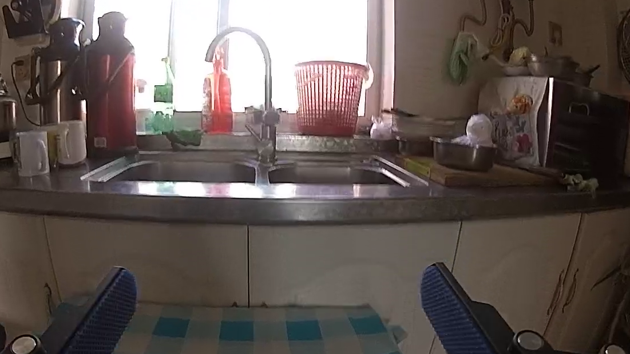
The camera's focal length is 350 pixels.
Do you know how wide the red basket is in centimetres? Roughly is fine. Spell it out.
Nineteen centimetres.
